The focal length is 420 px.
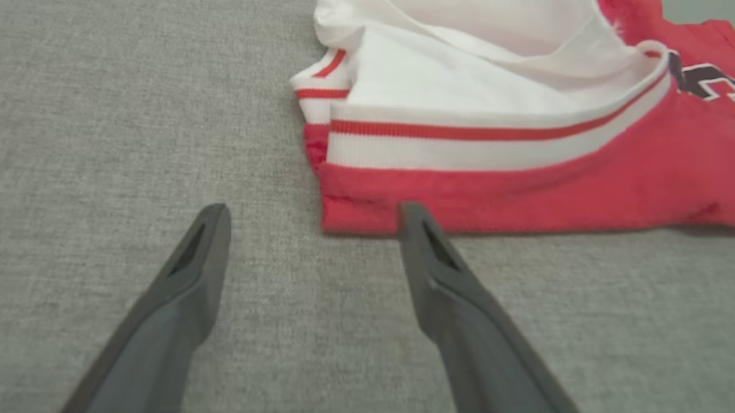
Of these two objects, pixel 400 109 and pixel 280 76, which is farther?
pixel 280 76

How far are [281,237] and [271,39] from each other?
0.103 metres

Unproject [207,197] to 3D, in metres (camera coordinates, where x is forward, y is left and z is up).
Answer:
(0.116, 0.046, 0.003)

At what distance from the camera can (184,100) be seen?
137 mm

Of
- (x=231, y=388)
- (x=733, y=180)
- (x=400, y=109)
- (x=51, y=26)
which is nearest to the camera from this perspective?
(x=231, y=388)

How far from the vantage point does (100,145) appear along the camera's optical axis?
116 millimetres

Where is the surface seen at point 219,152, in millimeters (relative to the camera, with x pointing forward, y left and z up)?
(128, 46, 17)

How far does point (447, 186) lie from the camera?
0.411 ft

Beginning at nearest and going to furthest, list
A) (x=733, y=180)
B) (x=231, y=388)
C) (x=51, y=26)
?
1. (x=231, y=388)
2. (x=51, y=26)
3. (x=733, y=180)

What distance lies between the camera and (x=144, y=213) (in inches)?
4.25

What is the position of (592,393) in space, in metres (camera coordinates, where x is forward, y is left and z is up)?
(0.119, -0.060, -0.050)

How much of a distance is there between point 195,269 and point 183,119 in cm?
7.3

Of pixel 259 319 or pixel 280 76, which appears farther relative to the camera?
pixel 280 76

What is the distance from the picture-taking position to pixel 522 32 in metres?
0.174

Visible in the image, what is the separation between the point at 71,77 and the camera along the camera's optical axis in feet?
0.424

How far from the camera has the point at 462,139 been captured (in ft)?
0.401

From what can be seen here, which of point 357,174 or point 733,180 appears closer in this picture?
point 357,174

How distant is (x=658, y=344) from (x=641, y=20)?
0.809 ft

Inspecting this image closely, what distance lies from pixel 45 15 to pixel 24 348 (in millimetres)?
135

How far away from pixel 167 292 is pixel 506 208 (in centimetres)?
10.4

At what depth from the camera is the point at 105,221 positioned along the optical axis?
10.4cm

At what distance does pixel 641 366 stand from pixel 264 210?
119 millimetres

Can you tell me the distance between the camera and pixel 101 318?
0.297 ft
